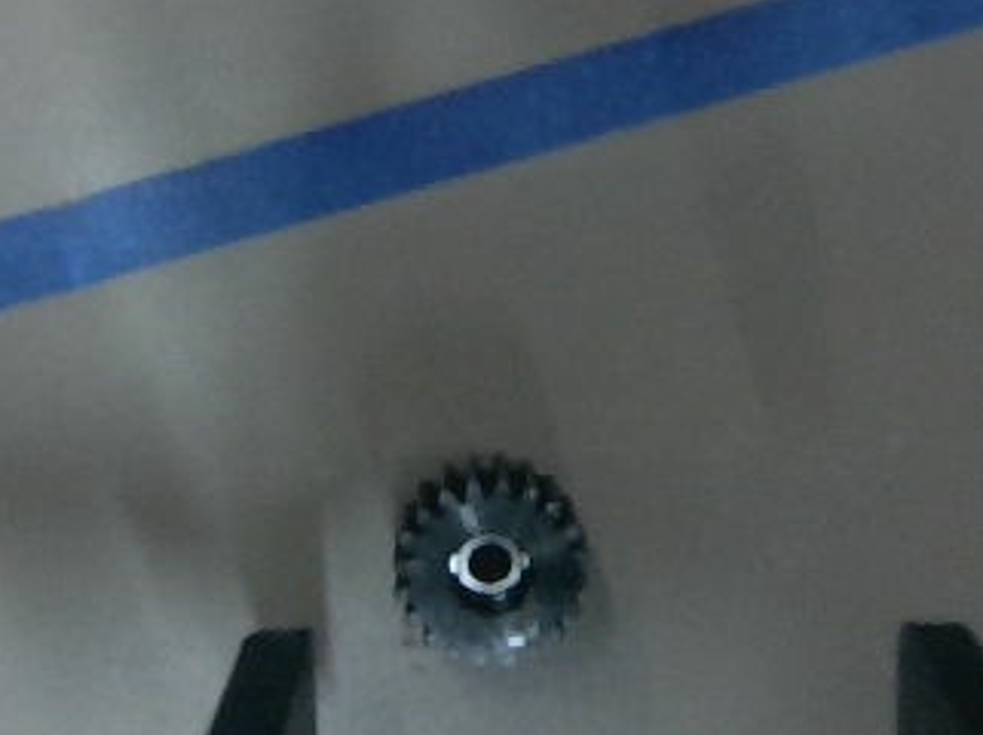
<question>in gripper-cam coordinates, is the small dark gear at [488, 546] an up move or a down move?</question>
<answer>up</answer>
<question>If the gripper were to line up with the small dark gear at [488, 546], would it shift left or right?</question>
<answer>left</answer>
<question>Please estimate how far the small dark gear at [488, 546] lies ahead of the gripper tips along its pointing axis.</question>
<answer>17mm</answer>
